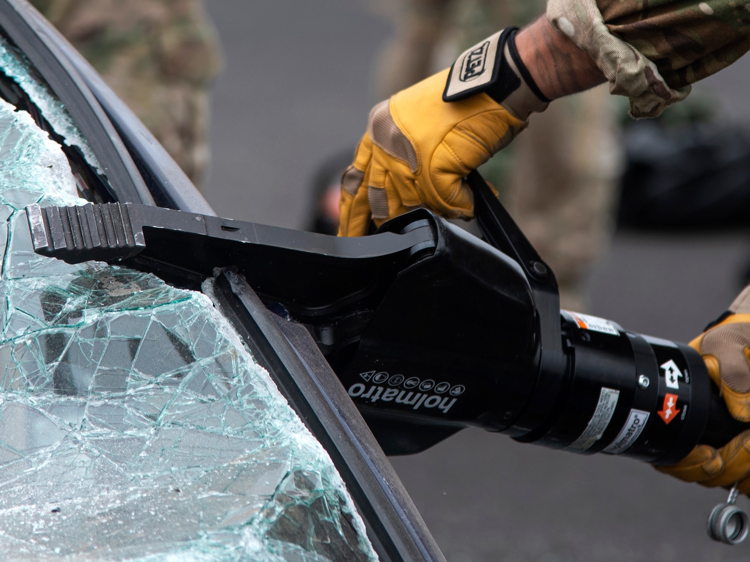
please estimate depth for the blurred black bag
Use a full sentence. The distance from the camera to the blurred black bag is 286.6 cm.
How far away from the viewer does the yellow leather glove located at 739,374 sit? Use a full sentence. The yellow leather glove located at 739,374 has a depth from the camera of 109.4 cm.
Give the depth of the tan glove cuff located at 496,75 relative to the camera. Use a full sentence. From the viewpoint of this photo, the tan glove cuff located at 496,75 is 110.2 cm away.
